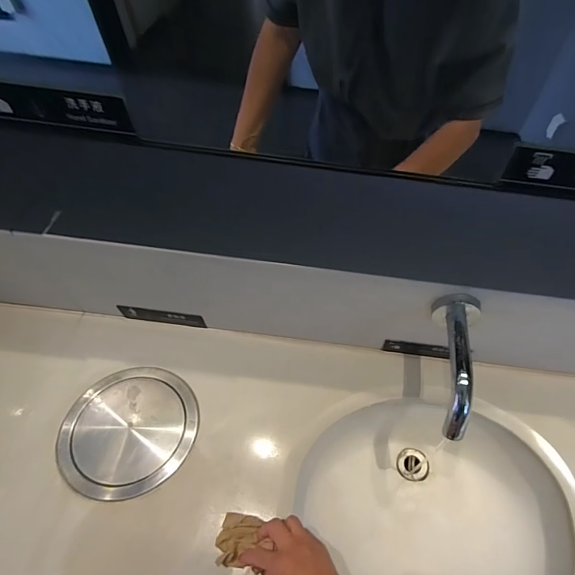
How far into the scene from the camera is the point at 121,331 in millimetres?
695

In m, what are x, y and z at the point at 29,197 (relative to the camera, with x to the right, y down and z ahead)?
(-0.406, -0.135, 0.669)

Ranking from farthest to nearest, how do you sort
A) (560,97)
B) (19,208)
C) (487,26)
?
1. (560,97)
2. (19,208)
3. (487,26)

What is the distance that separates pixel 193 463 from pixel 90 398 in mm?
191

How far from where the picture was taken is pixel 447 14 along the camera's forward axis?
61.5cm

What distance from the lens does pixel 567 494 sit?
0.48 m

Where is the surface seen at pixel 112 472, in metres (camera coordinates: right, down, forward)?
(-0.246, 0.271, 0.539)

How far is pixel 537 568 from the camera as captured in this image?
47.6cm

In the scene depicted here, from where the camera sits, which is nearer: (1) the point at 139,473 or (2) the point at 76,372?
(1) the point at 139,473

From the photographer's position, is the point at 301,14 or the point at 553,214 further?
the point at 301,14

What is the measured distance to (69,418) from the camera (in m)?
0.58

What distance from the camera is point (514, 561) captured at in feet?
1.63

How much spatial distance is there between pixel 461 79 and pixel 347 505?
0.77m

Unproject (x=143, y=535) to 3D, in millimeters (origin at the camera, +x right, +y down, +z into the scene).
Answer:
(-191, 337, 491)

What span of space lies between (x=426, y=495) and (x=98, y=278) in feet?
2.33

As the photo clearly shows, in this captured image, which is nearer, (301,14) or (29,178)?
(29,178)

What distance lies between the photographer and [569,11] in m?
1.61

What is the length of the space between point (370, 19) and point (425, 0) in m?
0.09

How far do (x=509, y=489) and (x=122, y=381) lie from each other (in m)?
0.67

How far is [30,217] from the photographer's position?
674 millimetres

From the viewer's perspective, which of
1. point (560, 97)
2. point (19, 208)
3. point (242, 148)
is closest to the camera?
point (19, 208)

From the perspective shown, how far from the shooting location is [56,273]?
69.2cm

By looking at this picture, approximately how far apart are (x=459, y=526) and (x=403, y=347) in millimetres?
322
